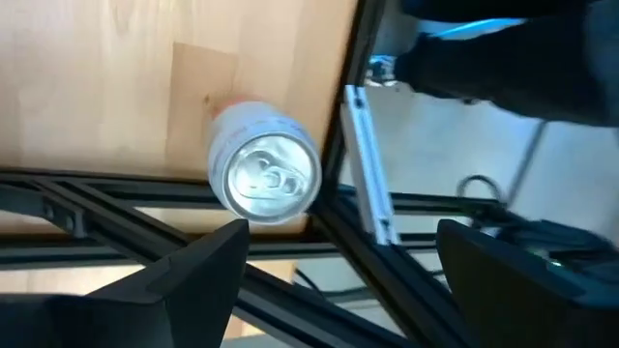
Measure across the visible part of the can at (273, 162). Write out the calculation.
Actual span ≈ 7.1 cm
Edges: (208, 162), (319, 162)
Span in pixels = 319 - 208 = 111 px
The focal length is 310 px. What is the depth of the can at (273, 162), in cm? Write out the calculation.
Depth = focal length × actual span / span in pixels = 310 × 7.1 / 111 = 19.8 cm
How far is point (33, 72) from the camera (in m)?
0.21
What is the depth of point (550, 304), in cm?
6.1
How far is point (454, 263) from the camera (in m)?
0.10
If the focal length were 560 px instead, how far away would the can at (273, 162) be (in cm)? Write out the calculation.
Depth = focal length × actual span / span in pixels = 560 × 7.1 / 111 = 35.8 cm
